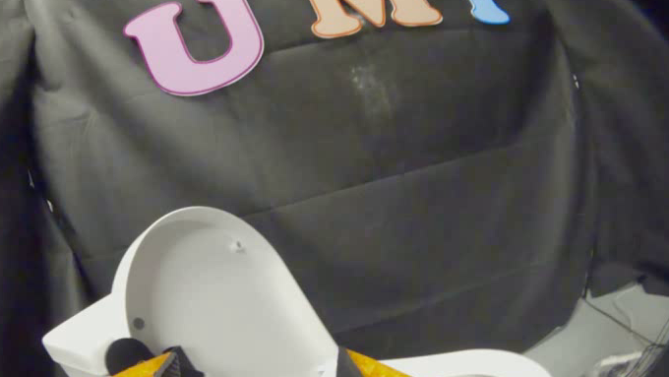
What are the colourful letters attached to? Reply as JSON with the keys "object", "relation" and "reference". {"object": "colourful letters", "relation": "on", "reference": "black cloth"}
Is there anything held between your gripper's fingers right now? No, nothing appears to be held.
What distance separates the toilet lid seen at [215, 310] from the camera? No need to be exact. Approximately 35 cm.
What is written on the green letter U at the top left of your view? The U is pink-purple, not green, and has no writing on it.
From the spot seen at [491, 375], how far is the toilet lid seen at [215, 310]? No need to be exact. I'd say 42 cm.
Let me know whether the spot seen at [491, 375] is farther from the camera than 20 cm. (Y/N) Y
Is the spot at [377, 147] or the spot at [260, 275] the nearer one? Going with the spot at [260, 275].
